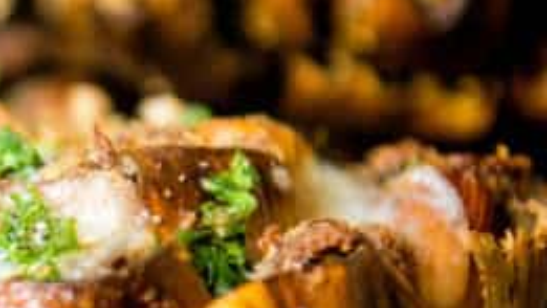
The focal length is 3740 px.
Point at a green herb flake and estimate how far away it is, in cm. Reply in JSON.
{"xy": [225, 225], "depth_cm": 32.1}
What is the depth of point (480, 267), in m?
0.32
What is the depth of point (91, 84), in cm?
41.0
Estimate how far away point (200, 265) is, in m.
0.32
